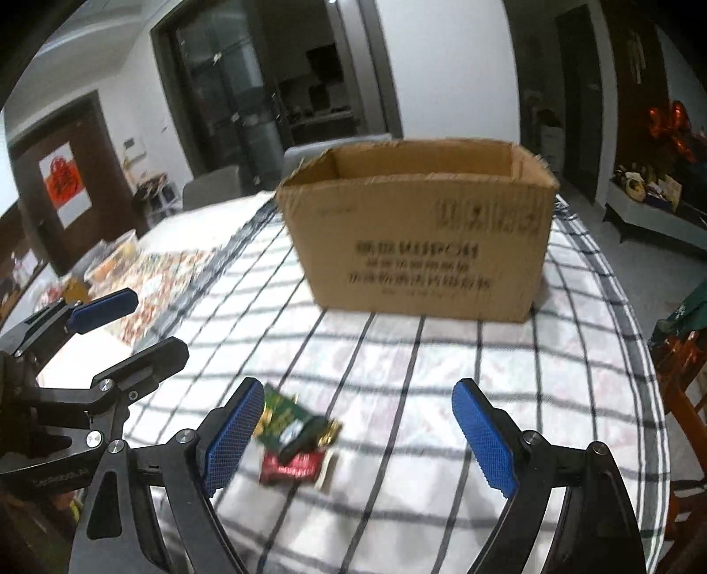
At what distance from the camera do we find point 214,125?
144.8cm

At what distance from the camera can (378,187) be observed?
18.7cm

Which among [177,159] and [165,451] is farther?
[177,159]

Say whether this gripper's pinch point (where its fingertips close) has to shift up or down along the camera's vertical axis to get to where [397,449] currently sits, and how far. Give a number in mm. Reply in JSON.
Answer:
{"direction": "down", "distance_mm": 77}

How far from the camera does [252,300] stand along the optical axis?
1.200ft

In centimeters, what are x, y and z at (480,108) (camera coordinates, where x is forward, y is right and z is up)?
(94.5, 58.1, 92.7)

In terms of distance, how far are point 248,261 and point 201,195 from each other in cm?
68.1

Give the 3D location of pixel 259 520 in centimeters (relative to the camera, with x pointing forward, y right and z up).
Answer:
(15.6, -7.9, -17.4)

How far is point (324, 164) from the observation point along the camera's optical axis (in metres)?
0.300

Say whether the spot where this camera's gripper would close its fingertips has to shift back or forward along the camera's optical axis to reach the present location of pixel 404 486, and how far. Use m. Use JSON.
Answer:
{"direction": "forward", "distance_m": 0.037}

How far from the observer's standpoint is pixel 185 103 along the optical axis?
1.309 metres

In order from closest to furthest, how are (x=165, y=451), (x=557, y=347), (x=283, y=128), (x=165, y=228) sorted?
1. (x=165, y=451)
2. (x=557, y=347)
3. (x=165, y=228)
4. (x=283, y=128)

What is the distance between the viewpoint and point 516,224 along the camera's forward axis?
0.173 meters

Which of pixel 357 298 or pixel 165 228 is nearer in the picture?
pixel 357 298

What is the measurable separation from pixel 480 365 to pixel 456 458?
0.296 feet

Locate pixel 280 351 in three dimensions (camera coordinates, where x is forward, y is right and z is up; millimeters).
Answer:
(287, -84, -52)

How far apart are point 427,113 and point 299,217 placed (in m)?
1.247

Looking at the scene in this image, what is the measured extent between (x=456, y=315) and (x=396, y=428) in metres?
0.129

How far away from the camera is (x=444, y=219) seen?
0.191 m

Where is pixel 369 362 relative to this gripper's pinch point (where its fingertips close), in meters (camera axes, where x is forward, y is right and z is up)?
(0.127, 0.010, -0.019)

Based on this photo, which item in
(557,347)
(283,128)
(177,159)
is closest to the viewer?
(557,347)

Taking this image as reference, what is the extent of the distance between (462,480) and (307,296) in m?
0.273

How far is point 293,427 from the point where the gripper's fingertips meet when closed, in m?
0.100

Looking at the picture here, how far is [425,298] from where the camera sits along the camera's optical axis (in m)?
0.260

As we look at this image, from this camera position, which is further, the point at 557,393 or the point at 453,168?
the point at 453,168

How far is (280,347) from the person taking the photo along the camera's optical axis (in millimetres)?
292

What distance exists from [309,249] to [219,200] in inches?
32.11
